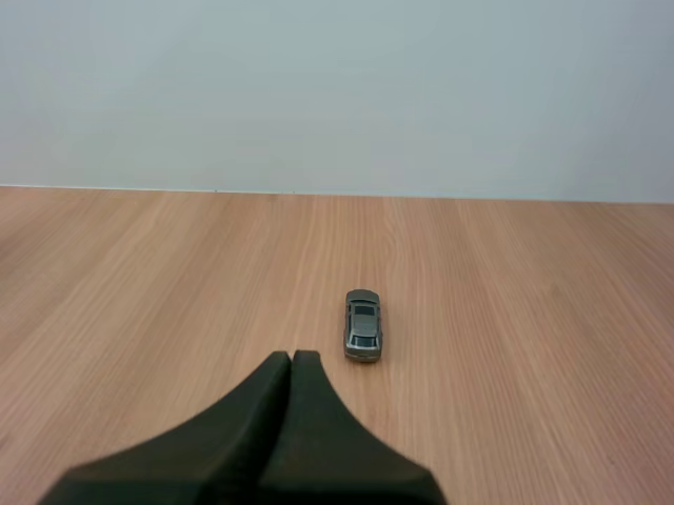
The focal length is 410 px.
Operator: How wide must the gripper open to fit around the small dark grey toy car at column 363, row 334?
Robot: About 24 mm.
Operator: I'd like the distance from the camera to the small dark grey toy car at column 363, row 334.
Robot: About 273 mm.
